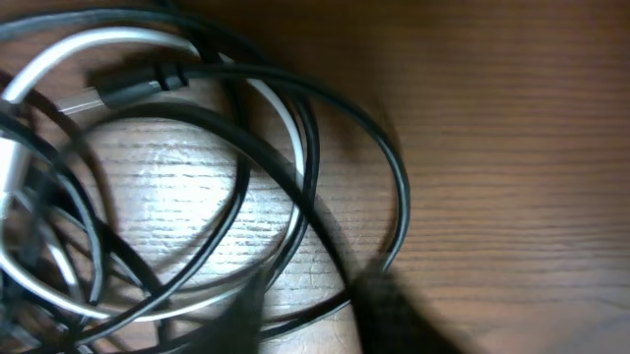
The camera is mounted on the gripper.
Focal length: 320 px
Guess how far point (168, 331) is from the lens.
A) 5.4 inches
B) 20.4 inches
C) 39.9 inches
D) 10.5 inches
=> A)
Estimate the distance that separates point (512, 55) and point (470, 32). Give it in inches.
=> 0.8 inches
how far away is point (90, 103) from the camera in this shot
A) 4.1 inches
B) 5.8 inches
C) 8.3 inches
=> A)
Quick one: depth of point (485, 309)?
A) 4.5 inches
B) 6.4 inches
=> B)
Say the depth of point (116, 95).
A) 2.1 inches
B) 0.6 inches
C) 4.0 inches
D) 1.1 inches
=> C)
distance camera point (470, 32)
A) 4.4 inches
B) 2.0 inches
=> A)
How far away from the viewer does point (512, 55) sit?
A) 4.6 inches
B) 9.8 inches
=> A)
